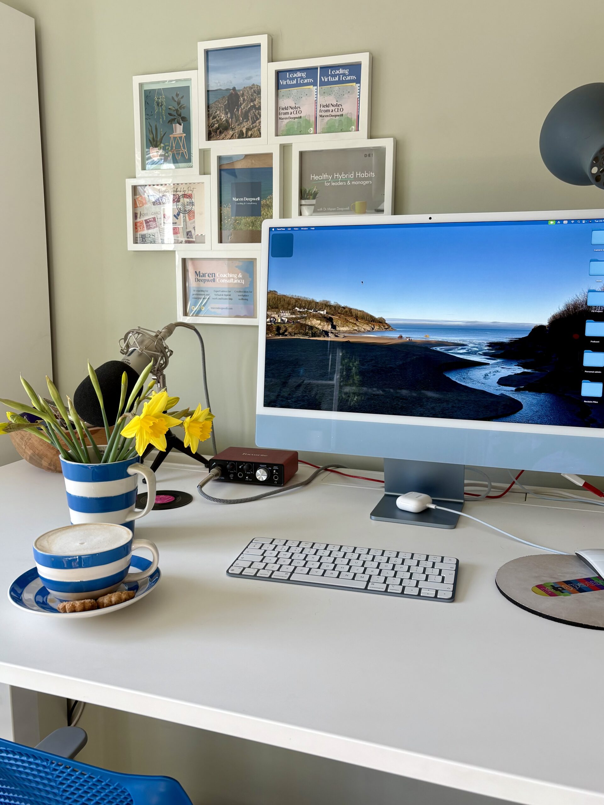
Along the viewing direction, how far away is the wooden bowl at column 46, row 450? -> 145.4 cm
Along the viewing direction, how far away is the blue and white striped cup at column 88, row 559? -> 96.5 cm
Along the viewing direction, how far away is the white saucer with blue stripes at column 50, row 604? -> 98.4 cm
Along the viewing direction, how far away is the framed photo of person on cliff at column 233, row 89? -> 154.1 cm
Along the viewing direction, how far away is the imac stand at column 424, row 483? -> 132.8 cm
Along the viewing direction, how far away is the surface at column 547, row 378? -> 119.6 cm
